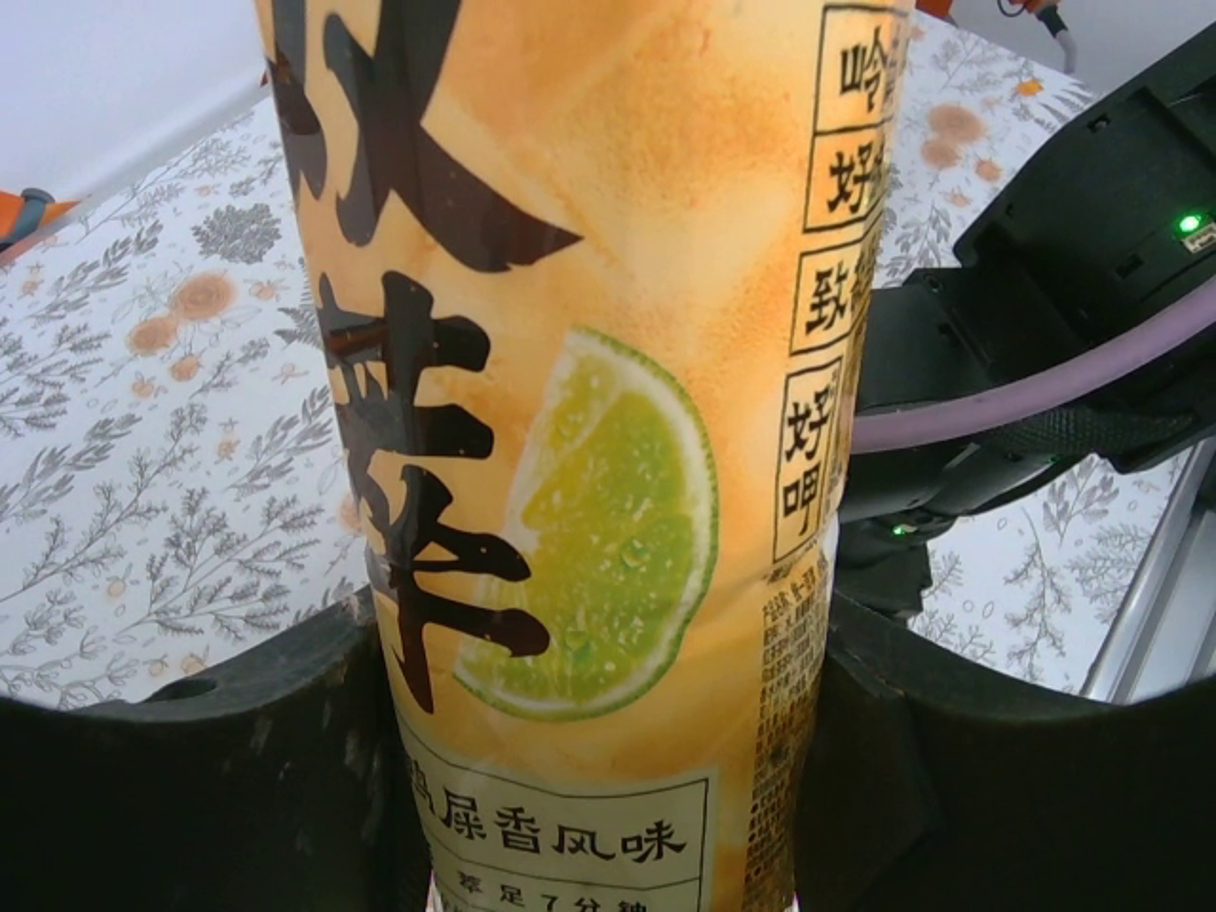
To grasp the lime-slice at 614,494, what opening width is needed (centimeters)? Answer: Approx. 2.1 centimeters
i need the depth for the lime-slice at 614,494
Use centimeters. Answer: Approx. 7.0 centimeters
